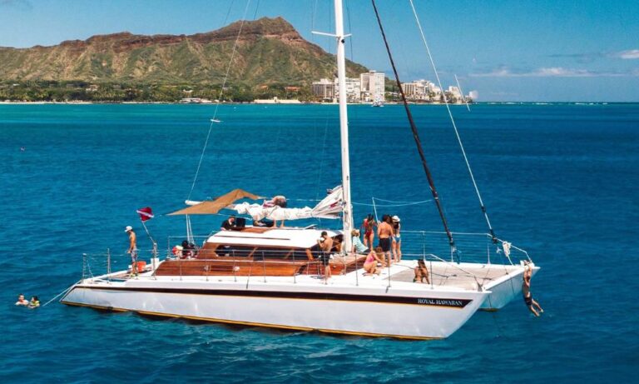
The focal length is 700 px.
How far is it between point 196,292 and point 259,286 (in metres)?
2.12

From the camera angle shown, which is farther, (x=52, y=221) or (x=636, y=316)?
(x=52, y=221)

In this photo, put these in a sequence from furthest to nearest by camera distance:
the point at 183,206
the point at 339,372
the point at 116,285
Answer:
the point at 183,206 > the point at 116,285 > the point at 339,372

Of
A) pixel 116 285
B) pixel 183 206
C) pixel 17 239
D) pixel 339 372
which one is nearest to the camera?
pixel 339 372

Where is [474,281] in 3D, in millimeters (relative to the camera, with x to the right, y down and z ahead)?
(4467, 2587, 20250)

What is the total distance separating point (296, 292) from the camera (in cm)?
1973

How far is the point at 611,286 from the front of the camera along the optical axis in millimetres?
26219

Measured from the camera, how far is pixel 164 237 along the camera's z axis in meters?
34.4

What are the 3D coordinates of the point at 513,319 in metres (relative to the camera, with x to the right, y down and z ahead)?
(6.24, 4.09, 22.61)

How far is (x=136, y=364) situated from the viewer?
1911cm

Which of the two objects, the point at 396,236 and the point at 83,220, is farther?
the point at 83,220

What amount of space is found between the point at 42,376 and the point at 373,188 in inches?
1473

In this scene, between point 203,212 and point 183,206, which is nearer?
point 203,212

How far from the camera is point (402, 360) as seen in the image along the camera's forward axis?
1889 cm

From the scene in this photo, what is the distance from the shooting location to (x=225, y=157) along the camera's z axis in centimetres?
7900

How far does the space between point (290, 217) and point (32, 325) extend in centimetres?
880

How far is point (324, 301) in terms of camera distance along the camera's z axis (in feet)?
64.4

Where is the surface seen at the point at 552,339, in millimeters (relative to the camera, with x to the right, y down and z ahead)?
(6932, 4390, 20969)

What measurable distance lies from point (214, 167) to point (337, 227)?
36906 mm

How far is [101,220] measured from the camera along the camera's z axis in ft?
128

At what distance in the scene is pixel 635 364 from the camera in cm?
1903

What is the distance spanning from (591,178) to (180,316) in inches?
1885

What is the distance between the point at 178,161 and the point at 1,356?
56268 millimetres
